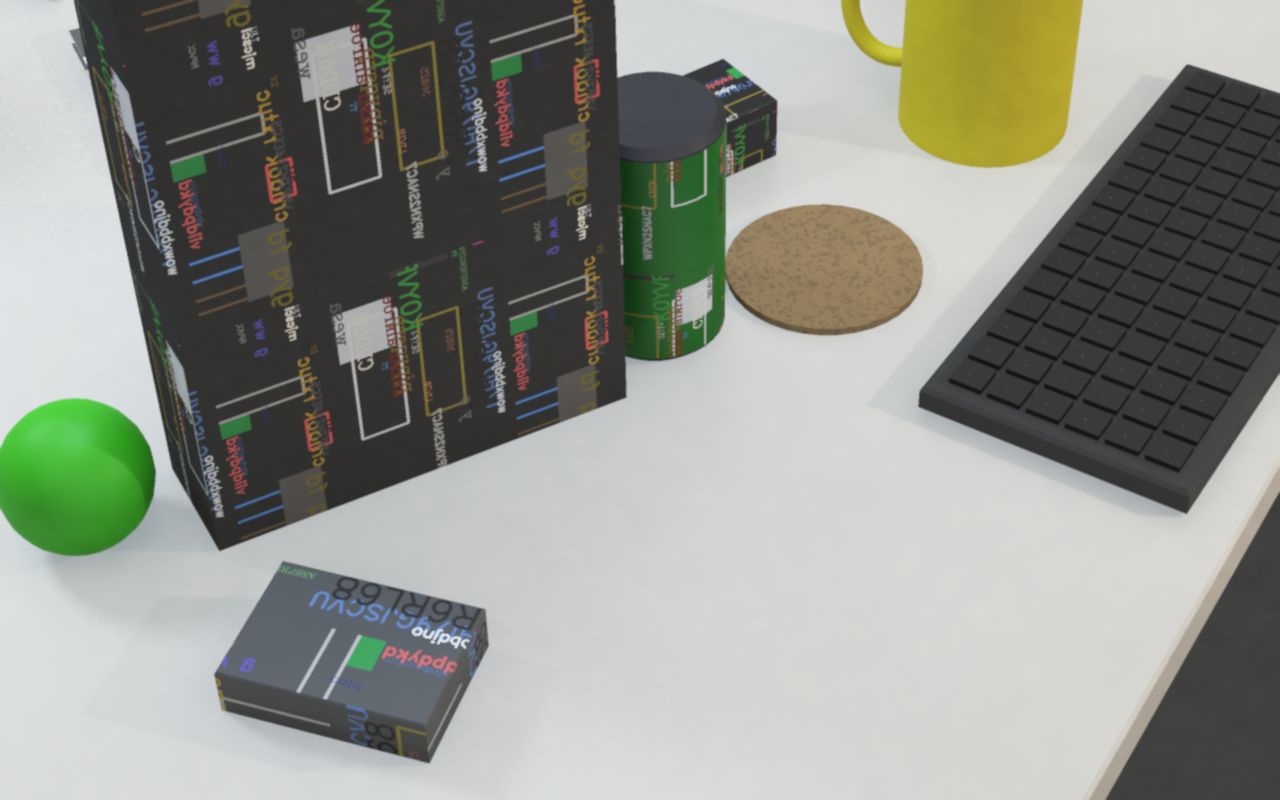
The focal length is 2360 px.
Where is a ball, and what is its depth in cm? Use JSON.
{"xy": [75, 477], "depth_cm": 96.8}
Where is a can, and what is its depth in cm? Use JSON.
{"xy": [671, 213], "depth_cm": 103.7}
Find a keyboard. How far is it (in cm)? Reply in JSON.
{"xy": [1142, 304], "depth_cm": 110.0}
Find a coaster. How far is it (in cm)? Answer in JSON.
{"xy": [824, 269], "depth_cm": 114.0}
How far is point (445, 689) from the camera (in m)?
0.93
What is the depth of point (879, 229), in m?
1.16
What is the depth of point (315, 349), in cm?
97.0
